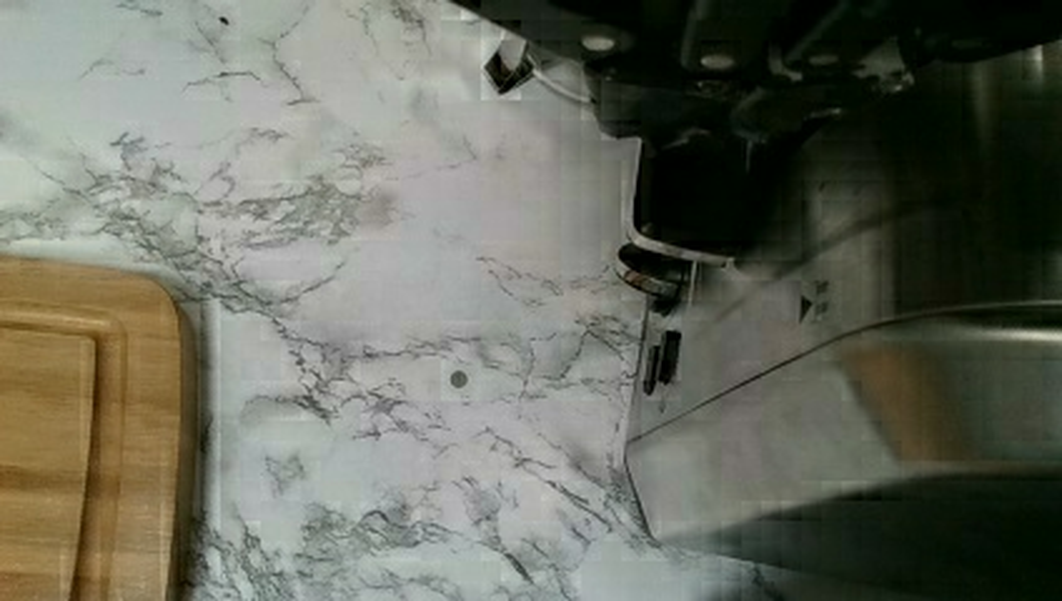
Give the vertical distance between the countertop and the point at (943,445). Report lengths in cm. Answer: 15.9 cm
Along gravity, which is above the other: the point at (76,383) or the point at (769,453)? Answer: the point at (769,453)
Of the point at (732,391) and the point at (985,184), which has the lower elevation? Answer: the point at (732,391)
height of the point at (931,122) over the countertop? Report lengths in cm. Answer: 16.7 cm
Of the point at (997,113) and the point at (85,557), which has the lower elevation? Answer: the point at (85,557)
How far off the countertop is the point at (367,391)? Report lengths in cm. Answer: 0.0 cm
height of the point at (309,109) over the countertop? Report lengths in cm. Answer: 0.0 cm
